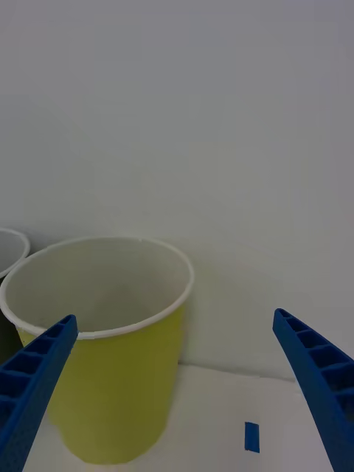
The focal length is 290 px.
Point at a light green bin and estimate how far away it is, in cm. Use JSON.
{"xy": [102, 346], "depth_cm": 24.6}
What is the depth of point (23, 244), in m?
0.40
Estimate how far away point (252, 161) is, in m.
0.34
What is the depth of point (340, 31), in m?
0.28
